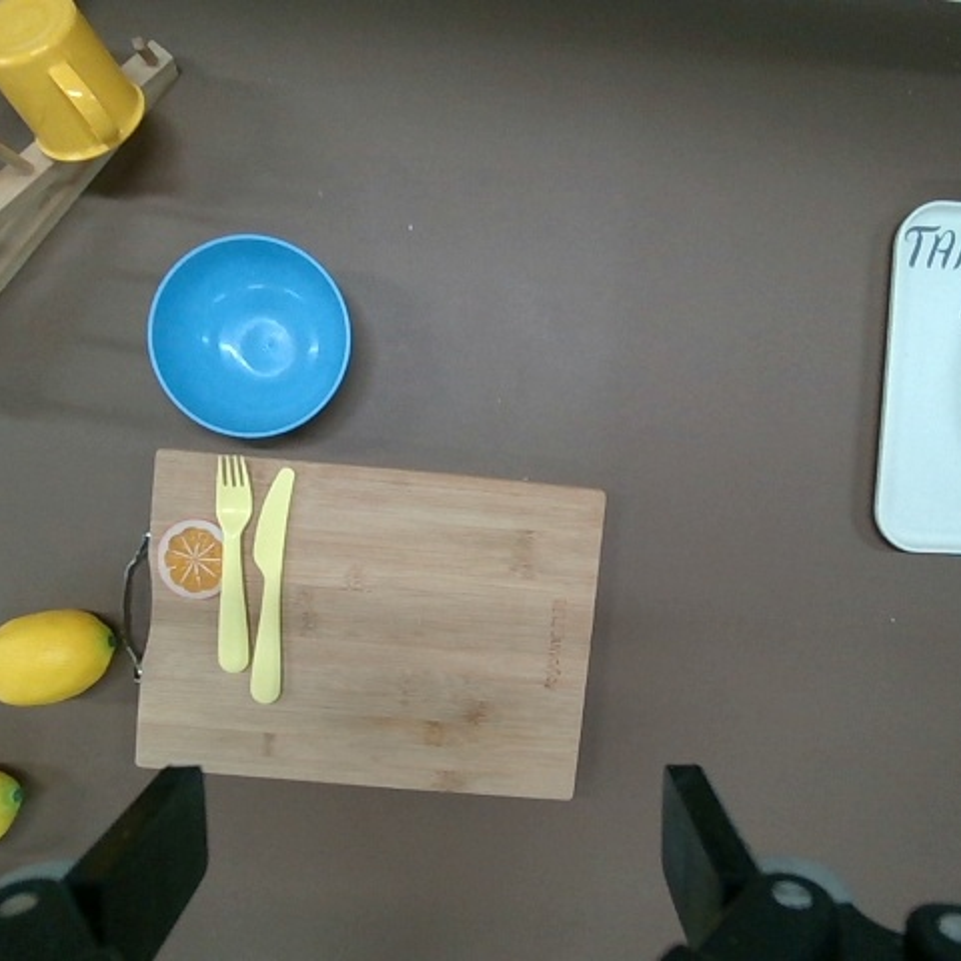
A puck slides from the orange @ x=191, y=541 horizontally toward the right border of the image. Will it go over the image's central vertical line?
yes
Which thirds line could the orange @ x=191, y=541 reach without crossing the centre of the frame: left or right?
left
